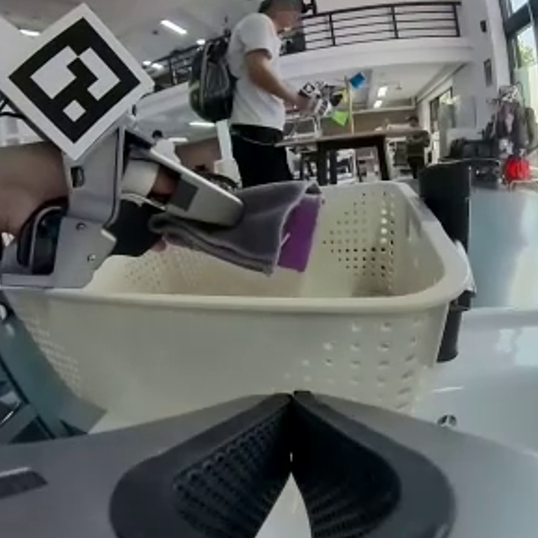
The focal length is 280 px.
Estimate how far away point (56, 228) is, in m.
0.148
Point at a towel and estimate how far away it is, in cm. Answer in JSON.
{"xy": [274, 231], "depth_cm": 22.6}
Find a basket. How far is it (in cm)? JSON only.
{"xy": [170, 330], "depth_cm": 12.9}
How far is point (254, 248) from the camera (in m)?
0.228
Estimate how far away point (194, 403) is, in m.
0.162
